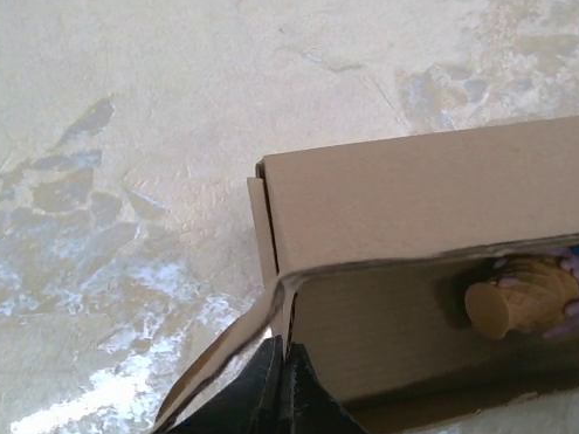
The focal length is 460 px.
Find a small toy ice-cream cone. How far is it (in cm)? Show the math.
Location: (525, 298)
Edges: (479, 331), (563, 269)
Apparent size = sqrt((563 - 479)^2 + (331 - 269)^2) = 104 px
Real size ≈ 4.1 cm
Depth = focal length * real size / apparent size = 460 * 4.1 / 104 = 18.1 cm
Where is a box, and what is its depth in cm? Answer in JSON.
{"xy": [379, 279], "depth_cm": 20.5}
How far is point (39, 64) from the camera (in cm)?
22.9
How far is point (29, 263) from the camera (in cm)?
20.4
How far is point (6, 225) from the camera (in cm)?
20.7
